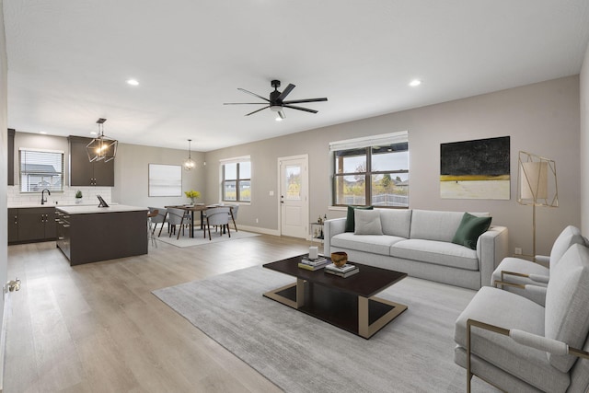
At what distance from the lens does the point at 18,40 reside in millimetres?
2656

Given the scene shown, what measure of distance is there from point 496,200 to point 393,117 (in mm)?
2195

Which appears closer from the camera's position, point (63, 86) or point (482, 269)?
point (482, 269)

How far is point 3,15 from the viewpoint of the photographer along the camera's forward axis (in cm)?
226

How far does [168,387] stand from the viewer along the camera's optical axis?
1659 mm

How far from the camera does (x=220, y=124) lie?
606 centimetres

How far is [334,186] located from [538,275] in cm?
433

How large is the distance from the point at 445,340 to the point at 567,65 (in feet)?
11.7

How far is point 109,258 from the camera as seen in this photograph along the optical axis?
465 cm

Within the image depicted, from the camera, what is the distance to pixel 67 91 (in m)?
4.01

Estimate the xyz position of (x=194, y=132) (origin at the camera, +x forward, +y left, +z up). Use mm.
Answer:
(6766, 2449, 1580)

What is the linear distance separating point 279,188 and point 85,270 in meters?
4.41

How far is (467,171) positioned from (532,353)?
3632mm

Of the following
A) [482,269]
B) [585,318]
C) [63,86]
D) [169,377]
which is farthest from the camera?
[63,86]

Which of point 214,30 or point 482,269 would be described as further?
point 482,269

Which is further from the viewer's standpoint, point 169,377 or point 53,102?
point 53,102

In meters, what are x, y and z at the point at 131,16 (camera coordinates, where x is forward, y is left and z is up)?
(2.33, 1.38, 1.52)

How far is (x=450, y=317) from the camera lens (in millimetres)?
2537

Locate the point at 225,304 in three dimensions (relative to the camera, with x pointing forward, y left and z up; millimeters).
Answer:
(2869, 713, -1120)

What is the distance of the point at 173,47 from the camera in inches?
112

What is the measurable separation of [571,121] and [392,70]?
7.98 ft

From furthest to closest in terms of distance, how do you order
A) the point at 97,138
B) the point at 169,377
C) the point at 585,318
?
1. the point at 97,138
2. the point at 169,377
3. the point at 585,318

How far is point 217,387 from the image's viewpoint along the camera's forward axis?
168 centimetres
